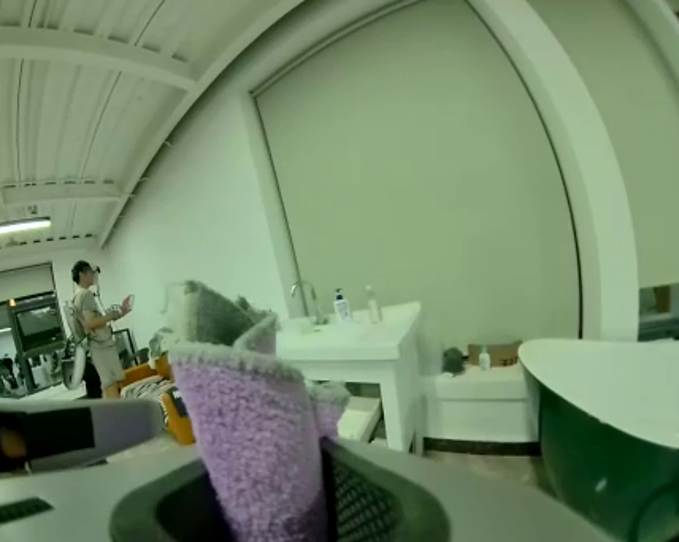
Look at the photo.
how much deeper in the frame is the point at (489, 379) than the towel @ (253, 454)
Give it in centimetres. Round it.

The point at (489, 379) is more remote from the camera than the towel @ (253, 454) by 91 centimeters.

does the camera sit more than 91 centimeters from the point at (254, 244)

yes

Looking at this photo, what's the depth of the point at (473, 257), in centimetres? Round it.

The distance from the camera to the point at (473, 257) comes out to 116 centimeters.

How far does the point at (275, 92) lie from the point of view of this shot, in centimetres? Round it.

Looking through the camera, the point at (275, 92) is about 155 centimeters away.

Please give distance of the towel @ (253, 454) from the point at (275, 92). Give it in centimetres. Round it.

distance from the towel @ (253, 454) to the point at (275, 92) is roughly 206 centimeters

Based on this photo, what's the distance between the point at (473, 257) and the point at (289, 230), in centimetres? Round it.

The estimated distance from the point at (289, 230) to the point at (473, 257) is 109 centimeters.

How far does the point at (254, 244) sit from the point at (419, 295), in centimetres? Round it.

From the point at (419, 295) to the point at (254, 244) it is 104 centimeters.

